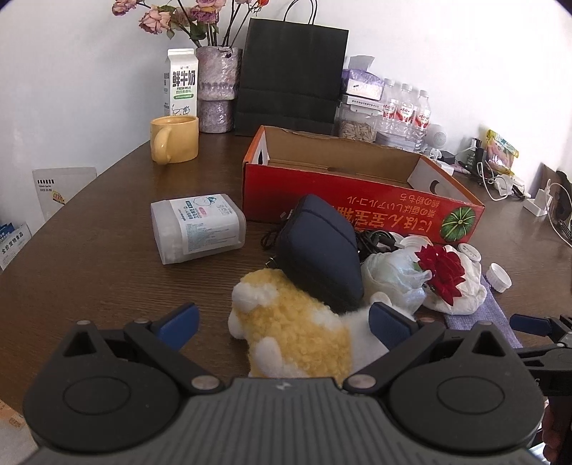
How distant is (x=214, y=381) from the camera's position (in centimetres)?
5.9

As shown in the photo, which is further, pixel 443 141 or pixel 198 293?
pixel 443 141

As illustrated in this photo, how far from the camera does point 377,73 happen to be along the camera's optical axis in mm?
659

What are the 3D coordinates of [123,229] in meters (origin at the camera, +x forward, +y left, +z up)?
(0.276, 0.190, 0.011)

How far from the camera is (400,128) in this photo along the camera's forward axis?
70.5 centimetres

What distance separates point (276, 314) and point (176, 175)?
35.0 centimetres

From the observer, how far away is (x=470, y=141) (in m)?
0.76

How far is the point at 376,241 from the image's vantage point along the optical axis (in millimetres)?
267

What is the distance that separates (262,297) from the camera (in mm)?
157

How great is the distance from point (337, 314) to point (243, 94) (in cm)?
62.8

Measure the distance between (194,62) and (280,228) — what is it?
20.10 inches

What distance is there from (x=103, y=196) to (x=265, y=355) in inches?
14.13

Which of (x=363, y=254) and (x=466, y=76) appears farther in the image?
(x=466, y=76)

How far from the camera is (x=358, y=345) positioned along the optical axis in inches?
5.40

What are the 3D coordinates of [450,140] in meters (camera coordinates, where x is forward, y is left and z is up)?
(0.767, -0.590, 0.347)

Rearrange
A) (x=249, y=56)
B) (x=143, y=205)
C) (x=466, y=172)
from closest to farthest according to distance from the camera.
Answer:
1. (x=143, y=205)
2. (x=249, y=56)
3. (x=466, y=172)

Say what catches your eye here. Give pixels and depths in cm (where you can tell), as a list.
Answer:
- crumpled clear bag [393, 275]
- dark blue pouch [321, 246]: 18.1 cm
- red rose [443, 271]: 19.7 cm
- yellow mug [175, 142]: 43.1 cm
- open red cardboard box [357, 200]: 29.5 cm
- clear plastic container [198, 227]

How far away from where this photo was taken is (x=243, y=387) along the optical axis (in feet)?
0.19
